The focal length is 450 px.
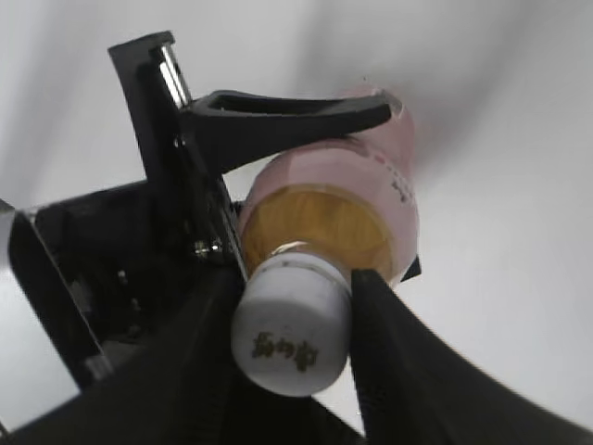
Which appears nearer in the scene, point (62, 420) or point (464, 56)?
point (62, 420)

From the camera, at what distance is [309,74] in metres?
0.304

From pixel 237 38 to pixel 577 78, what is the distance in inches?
8.30

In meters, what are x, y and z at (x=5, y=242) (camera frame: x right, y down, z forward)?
(-0.068, 0.009, 0.107)

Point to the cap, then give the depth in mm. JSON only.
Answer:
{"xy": [292, 338], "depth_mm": 97}

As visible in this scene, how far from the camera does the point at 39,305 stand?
0.111 metres

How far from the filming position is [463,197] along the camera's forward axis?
28.7 cm

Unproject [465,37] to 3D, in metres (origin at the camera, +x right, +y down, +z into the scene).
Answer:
(0.098, -0.099, 0.269)

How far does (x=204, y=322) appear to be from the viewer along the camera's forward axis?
90 millimetres

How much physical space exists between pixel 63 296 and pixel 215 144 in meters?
0.064

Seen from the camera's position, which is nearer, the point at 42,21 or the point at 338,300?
the point at 338,300

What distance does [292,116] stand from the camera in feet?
0.489

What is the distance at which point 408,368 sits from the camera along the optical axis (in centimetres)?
7.5

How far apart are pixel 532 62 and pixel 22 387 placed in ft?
0.915

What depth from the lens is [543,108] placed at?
26.3 centimetres

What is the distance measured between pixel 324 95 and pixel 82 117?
20.4cm

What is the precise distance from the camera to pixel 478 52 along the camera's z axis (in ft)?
0.880
